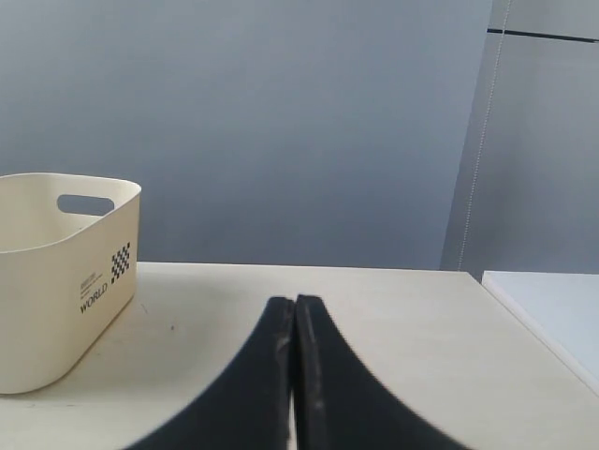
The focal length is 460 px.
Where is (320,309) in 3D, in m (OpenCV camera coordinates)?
(0.005, 0.024, 0.105)

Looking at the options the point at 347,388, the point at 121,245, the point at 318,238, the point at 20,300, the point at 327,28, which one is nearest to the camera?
the point at 347,388

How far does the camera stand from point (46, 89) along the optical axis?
2.950 feet

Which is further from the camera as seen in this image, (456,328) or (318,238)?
(318,238)

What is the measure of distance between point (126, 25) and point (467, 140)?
2.408ft

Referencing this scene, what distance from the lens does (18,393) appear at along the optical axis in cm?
41.5

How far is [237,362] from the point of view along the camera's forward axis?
0.275ft

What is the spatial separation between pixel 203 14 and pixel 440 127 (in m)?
0.521

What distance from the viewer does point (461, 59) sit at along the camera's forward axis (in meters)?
0.928

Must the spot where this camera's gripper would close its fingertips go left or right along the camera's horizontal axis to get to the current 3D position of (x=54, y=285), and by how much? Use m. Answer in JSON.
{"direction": "left", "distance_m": 0.210}

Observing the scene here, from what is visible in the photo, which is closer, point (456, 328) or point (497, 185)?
point (456, 328)

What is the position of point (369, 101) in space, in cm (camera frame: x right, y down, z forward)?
(14.4, -21.0, 93.7)

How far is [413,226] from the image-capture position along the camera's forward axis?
102.6cm

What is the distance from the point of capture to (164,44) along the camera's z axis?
88.2 centimetres

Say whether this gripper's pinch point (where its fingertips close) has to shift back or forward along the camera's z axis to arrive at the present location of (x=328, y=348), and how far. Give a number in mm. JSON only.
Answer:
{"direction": "back", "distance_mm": 31}

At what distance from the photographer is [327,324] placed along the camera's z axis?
0.326 ft

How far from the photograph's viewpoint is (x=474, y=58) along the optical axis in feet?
3.053

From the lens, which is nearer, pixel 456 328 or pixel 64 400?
pixel 64 400

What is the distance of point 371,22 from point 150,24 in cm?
41.8

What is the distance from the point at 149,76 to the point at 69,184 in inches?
14.58

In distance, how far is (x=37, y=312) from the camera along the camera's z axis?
0.397 metres

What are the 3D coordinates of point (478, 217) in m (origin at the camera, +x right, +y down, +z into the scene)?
(0.418, 0.029, 1.073)

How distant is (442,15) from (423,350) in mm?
664

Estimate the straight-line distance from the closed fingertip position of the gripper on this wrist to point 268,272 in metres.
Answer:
0.560

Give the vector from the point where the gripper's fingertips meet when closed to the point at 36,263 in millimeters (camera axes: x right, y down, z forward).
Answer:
(-216, 16, 265)

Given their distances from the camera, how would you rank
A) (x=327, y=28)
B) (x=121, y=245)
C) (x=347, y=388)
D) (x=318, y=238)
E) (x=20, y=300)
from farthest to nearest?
(x=318, y=238) → (x=327, y=28) → (x=121, y=245) → (x=20, y=300) → (x=347, y=388)

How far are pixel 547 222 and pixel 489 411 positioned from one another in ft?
2.552
